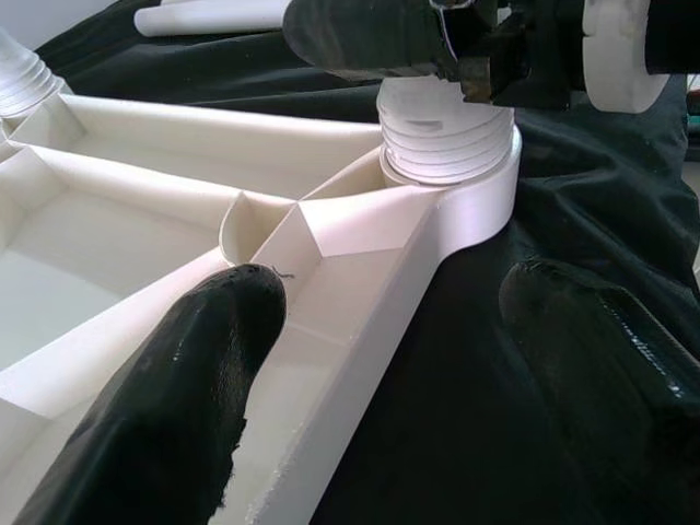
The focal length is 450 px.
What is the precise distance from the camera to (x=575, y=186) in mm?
221

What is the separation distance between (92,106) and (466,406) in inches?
14.06

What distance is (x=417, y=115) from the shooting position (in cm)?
16.9

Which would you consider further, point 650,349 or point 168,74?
point 168,74

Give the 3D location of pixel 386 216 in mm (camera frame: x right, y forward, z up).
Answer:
(14, 199, 20)

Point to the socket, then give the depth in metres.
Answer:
[453, 181], 0.186 metres

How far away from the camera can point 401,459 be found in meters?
0.160

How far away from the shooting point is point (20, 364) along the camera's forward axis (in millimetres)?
181

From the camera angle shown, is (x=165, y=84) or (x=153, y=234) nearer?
(x=153, y=234)

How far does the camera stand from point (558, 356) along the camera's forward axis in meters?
0.079

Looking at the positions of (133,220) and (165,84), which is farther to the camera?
(165,84)

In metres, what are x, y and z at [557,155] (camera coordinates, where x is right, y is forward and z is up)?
(0.110, 0.242, 0.057)

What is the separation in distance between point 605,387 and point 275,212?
0.545 feet

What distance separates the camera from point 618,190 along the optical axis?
214 mm

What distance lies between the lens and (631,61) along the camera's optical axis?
0.328 feet

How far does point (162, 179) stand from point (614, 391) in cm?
24.0

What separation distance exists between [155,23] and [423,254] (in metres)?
0.455

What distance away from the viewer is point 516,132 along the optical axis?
0.204 m
